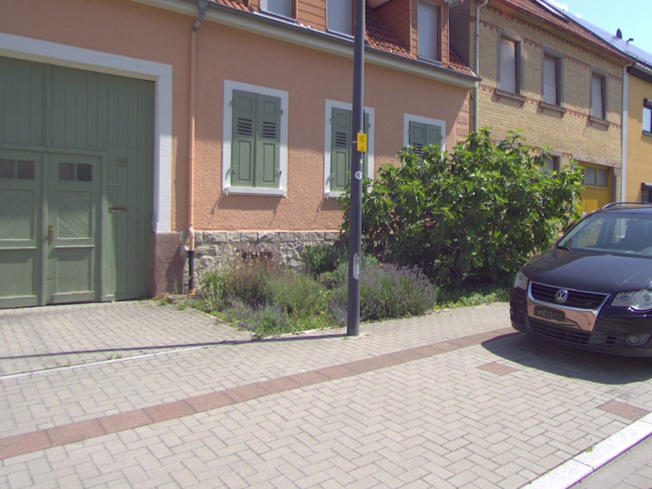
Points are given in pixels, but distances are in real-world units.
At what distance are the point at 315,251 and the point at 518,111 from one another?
310 inches

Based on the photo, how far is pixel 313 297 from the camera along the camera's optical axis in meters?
7.27

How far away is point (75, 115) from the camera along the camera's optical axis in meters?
8.02

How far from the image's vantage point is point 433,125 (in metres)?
11.9

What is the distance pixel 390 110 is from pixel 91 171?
19.8ft

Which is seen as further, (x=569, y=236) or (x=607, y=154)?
(x=607, y=154)

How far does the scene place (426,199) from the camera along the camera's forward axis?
9463 mm

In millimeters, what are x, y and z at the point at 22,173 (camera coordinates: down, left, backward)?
(-982, 4278, -7733)

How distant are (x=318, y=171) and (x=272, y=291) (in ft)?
11.7

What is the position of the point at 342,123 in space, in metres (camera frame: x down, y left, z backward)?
(-2.37, -0.35, -10.44)

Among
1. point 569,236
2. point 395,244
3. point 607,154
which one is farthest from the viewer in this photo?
point 607,154

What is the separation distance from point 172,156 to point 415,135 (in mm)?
5533

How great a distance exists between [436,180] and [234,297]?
4.25 metres

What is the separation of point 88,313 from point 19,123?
110 inches

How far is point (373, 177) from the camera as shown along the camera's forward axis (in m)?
9.49

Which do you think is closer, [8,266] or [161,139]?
[8,266]

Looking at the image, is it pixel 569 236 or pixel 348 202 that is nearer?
pixel 569 236

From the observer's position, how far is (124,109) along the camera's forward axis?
27.4ft

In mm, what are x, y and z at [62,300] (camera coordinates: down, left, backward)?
(784, 3849, -8047)

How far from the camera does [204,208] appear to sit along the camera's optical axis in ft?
29.5

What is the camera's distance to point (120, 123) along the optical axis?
8357mm

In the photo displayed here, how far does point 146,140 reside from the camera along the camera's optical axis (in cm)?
857

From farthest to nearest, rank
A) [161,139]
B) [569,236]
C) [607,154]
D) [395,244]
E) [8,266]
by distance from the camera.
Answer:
[607,154] → [395,244] → [161,139] → [8,266] → [569,236]
